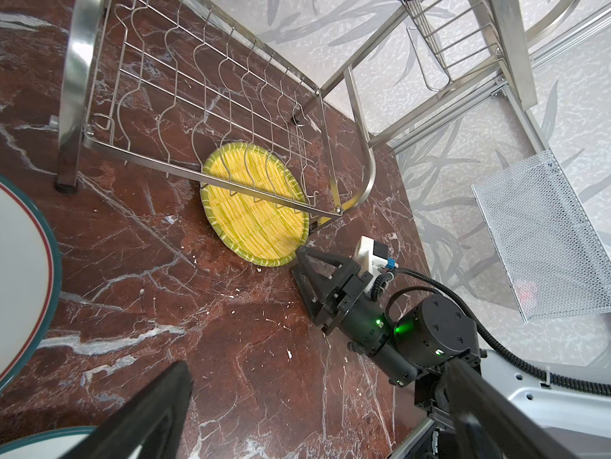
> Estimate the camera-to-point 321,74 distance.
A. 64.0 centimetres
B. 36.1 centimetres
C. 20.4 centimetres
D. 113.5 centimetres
A
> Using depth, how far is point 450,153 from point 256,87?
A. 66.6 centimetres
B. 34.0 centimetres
A
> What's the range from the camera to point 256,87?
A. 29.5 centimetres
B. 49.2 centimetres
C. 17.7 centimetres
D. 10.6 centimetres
B
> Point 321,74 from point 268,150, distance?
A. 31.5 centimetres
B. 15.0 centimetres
A
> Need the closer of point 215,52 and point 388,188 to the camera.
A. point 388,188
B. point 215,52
B
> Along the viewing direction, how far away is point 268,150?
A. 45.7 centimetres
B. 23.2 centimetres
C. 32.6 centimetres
A
